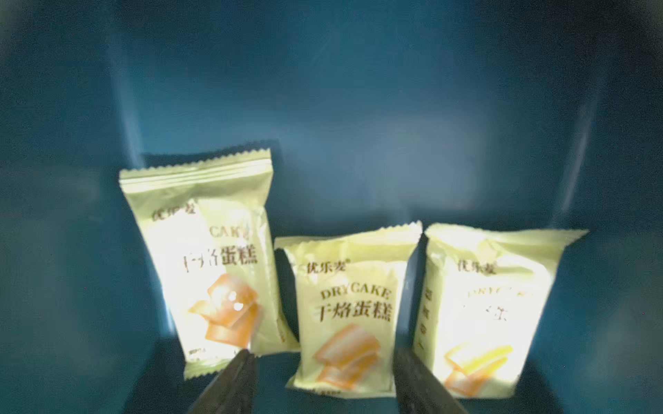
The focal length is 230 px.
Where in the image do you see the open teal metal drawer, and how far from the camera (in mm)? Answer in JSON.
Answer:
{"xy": [358, 107], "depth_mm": 102}

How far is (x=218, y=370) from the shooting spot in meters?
0.14

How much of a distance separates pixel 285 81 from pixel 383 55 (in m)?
0.04

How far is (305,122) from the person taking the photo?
0.339ft

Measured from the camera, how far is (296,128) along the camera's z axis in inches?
4.09

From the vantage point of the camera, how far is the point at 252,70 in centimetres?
9.7

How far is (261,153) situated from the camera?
4.11 inches

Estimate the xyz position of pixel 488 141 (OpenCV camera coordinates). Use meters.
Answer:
(0.074, -0.031, 0.107)

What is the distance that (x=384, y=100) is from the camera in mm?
102

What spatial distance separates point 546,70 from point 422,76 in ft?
0.17

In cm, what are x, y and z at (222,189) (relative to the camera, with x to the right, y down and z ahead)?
(-4.6, -1.0, 10.2)

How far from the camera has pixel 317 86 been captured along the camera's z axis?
10.0cm

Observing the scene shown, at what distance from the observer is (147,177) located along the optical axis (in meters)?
0.10

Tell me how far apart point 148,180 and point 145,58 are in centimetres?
4.6

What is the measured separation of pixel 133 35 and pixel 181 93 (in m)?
0.03
